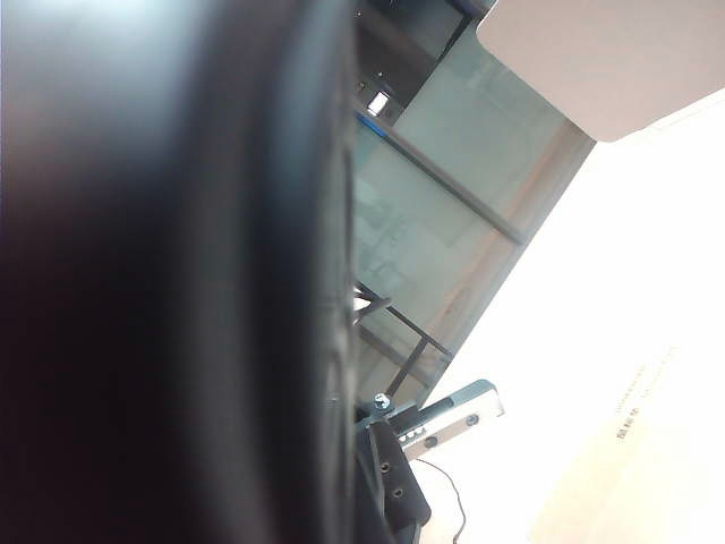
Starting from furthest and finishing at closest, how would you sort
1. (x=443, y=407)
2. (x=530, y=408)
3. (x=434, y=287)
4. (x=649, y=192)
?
(x=434, y=287) → (x=649, y=192) → (x=530, y=408) → (x=443, y=407)

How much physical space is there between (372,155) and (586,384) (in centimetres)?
189.1

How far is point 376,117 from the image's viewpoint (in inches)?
92.59

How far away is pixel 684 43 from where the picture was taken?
68.9cm

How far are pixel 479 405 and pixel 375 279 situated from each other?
2.038m

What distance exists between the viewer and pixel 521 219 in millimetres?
2303

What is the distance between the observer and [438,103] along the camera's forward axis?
238.1 centimetres

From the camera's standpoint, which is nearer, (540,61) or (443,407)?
(443,407)

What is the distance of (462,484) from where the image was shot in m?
0.660

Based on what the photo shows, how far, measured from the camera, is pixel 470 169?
2344 millimetres

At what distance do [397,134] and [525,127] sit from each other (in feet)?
1.949

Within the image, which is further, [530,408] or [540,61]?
[540,61]

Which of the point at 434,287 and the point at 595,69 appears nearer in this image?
the point at 595,69

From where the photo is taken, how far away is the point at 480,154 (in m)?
2.357

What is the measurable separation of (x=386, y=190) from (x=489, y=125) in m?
0.574

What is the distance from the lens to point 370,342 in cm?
212.2

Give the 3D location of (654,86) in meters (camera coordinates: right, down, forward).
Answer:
(0.429, -0.276, 0.779)

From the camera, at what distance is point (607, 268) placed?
70.3 centimetres

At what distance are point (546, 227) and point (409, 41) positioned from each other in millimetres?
1789

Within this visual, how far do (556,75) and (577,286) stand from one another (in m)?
0.363

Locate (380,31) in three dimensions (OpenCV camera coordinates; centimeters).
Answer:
(5.3, -114.3, 247.3)

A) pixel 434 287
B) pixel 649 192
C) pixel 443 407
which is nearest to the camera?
pixel 443 407

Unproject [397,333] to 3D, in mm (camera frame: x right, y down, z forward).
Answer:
(117, 263, 2133)
